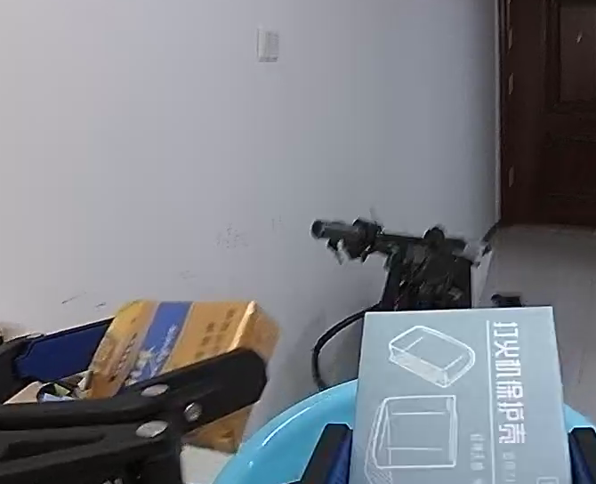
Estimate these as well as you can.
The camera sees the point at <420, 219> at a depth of 249.6 centimeters.
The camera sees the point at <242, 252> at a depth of 138.0 centimeters.
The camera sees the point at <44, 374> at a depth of 21.2 centimeters.
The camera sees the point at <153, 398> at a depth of 13.8 centimeters.
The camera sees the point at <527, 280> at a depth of 296.5 centimeters.
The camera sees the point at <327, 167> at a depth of 173.4 centimeters.
